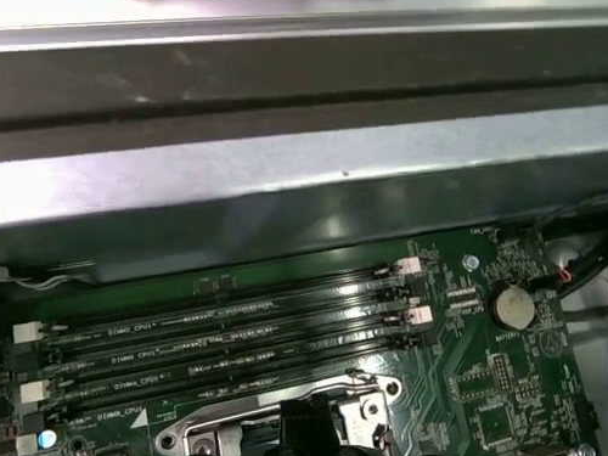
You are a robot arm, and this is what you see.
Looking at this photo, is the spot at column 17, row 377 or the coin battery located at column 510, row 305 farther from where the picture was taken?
The coin battery located at column 510, row 305
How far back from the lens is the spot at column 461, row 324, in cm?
22 cm
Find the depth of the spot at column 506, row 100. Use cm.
7 cm
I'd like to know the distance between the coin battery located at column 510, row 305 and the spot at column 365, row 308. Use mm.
69 mm
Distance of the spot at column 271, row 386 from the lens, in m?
0.19 m
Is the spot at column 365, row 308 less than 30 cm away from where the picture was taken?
Yes
